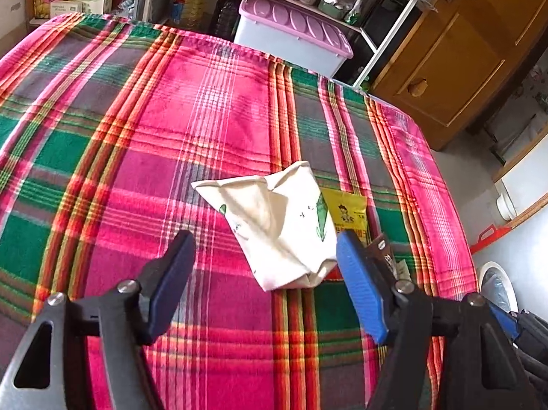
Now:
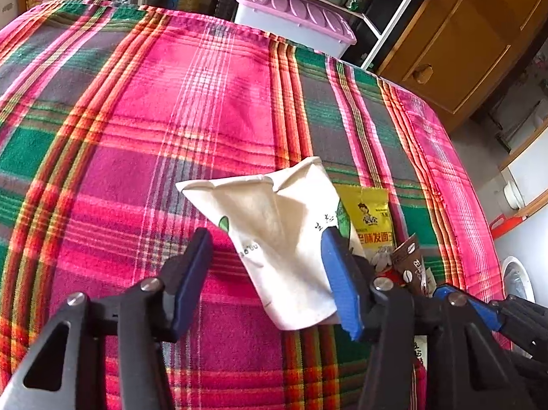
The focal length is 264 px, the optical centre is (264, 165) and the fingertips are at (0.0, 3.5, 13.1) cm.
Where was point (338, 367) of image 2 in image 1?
[318, 334]
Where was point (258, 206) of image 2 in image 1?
[253, 199]
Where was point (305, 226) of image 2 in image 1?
[287, 214]
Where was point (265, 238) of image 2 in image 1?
[257, 224]
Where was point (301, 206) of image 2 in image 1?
[286, 199]
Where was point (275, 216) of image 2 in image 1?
[267, 208]
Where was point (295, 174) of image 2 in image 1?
[286, 175]
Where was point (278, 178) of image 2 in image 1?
[272, 179]
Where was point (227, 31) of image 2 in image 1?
[232, 52]
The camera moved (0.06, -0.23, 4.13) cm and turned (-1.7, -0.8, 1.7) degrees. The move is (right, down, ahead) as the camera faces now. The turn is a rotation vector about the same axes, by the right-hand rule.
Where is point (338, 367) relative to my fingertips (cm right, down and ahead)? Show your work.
Match in image 1: (318, 334)
Lens distortion: too large to triangulate
Depth by eye ≈ 10.2 cm
Right of the camera ≈ 3.8 cm
Down from the camera ≈ 10.5 cm
Offset = (right, down, depth) − fingertips = (3.8, 10.5, 10.2) − (0.0, 3.5, 13.1) = (3.8, 7.0, -2.9) cm
If I closed now, would that point be between the fingertips? no
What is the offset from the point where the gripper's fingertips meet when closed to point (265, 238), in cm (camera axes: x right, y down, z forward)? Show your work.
Match in image 1: (257, 224)
Lens distortion: small
With the camera's turn undone = (257, 224) rotated by (1.7, 0.8, -1.7) degrees = (262, 216)
Shift in y = 216 − 238 = -22 px
Pixels from centre = 216 − 165 = 51 px
Depth = (focal length × move down − pixels from centre × move ahead) ÷ shift = (264 × (-0.23) − 51 × 4.13) ÷ (-22) = (-60.72 − 210.63) ÷ (-22) = -271.35 ÷ (-22) = 12.3 cm
Right of the camera ≈ 0.0 cm
Down from the camera ≈ 3.6 cm
Offset = (right, down, depth) − fingertips = (0.0, 3.6, 12.3) − (0.0, 3.5, 13.1) = (0.0, 0.1, -0.8) cm
If I closed now, would that point be between the fingertips? yes
